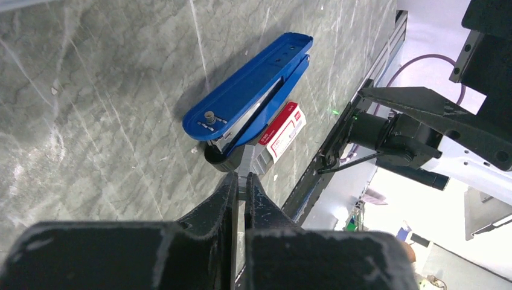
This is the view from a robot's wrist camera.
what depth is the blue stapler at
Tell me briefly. The blue stapler lies at roughly 0.193 meters from the camera.
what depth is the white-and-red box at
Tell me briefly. The white-and-red box lies at roughly 0.301 meters from the camera.
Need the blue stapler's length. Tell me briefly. The object referred to as the blue stapler is roughly 0.144 meters long.
